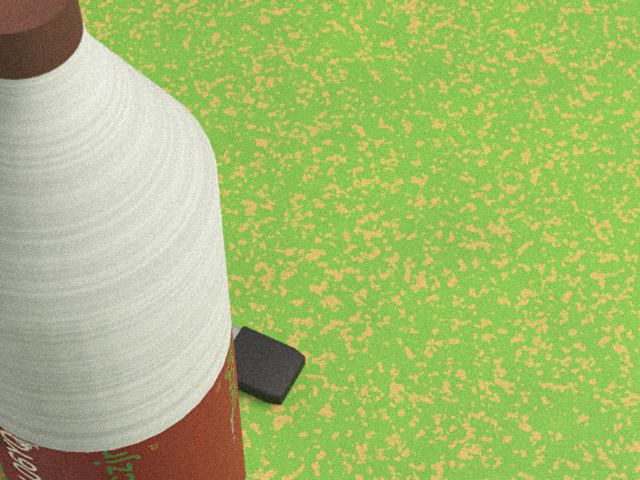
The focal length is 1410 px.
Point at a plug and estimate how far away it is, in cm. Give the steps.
Pixel: (265, 365)
Edges: (247, 393), (271, 338)
Size in the image = sqrt((271 - 247)^2 + (393 - 338)^2) = 60 px
Real size: about 2.7 cm
Depth = focal length * real size / size in the image = 1410 * 2.7 / 60 = 63.5 cm
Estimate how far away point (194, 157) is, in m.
0.38
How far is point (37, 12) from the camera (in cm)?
32.2
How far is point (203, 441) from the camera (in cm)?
46.2
